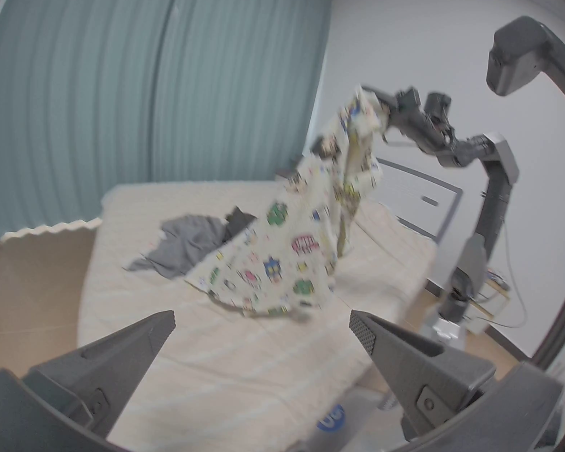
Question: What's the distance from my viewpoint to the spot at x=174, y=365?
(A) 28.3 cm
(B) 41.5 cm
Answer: (A) 28.3 cm

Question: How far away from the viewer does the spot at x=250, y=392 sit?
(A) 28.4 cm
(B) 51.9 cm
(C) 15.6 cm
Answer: (A) 28.4 cm

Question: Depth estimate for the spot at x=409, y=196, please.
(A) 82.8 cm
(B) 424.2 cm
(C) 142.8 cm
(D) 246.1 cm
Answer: (C) 142.8 cm

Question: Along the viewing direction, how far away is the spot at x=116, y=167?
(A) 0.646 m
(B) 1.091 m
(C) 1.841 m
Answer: (B) 1.091 m

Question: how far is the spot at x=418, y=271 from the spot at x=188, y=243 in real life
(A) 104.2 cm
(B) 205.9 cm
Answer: (A) 104.2 cm

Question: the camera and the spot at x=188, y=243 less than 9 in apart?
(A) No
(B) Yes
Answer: (A) No

